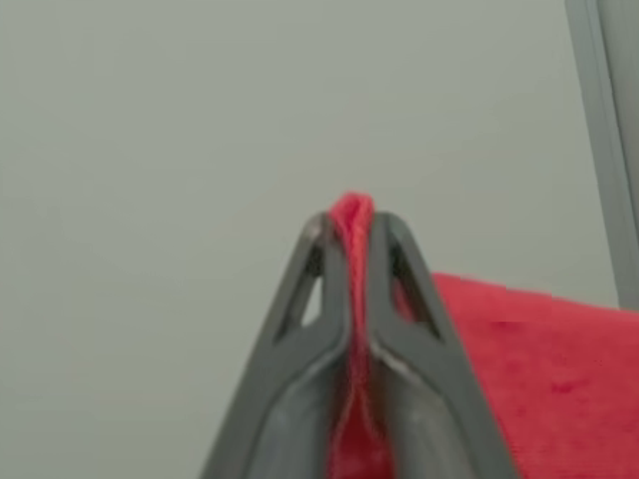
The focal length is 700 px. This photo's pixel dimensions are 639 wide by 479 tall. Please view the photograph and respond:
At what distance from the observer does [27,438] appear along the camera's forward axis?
0.587m

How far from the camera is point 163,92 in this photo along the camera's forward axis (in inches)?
21.61

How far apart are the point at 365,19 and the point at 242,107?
0.402ft

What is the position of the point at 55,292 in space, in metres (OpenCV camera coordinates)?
(-0.207, 0.041, 0.569)

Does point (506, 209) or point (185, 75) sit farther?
point (506, 209)

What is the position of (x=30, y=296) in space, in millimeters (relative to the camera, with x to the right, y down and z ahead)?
(-225, 44, 567)

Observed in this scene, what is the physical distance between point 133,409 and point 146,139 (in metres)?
0.220

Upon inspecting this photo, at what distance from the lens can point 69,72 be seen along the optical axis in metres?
0.537

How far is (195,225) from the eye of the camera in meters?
0.572

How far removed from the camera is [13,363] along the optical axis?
57.6cm

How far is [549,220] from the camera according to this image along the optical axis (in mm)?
609

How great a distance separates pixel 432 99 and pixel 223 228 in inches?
7.95

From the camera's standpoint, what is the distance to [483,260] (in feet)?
1.994

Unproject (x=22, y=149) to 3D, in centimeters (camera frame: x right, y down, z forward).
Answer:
(-22.6, -6.9, 54.4)

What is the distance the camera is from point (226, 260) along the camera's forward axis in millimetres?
580

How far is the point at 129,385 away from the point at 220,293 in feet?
0.341

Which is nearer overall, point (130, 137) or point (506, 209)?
point (130, 137)

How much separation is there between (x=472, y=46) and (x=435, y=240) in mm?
168

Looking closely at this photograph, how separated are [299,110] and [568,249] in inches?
10.59

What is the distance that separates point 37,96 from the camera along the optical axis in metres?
0.539
